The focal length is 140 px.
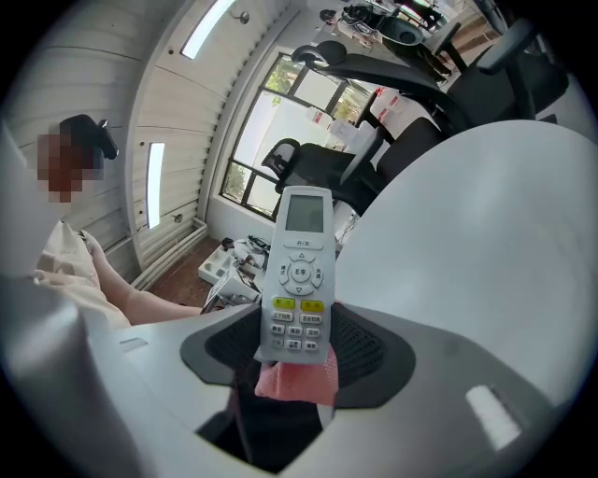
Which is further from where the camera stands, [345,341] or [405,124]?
[405,124]

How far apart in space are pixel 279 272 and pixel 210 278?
3.198 metres

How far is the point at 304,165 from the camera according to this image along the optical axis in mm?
823

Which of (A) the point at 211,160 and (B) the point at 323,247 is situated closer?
(B) the point at 323,247

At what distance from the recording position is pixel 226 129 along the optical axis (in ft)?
7.615

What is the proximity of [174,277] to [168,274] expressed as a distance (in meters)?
0.168

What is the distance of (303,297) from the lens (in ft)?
0.309

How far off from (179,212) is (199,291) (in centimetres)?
177.1

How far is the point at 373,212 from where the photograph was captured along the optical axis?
0.954 ft

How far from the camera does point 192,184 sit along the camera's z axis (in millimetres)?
2598

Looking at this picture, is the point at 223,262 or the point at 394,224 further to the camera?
the point at 223,262

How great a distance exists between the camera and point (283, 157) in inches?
33.23

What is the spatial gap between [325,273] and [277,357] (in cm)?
7.1

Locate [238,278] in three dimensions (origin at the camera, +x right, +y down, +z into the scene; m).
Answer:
(-0.091, 0.064, 0.201)

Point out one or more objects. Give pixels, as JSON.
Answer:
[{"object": "pink cloth", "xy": [297, 383]}]

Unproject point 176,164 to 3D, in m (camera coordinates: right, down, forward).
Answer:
(-2.088, -1.241, 1.802)

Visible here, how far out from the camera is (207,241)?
11.411 ft

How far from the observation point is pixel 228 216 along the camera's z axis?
11.200 feet
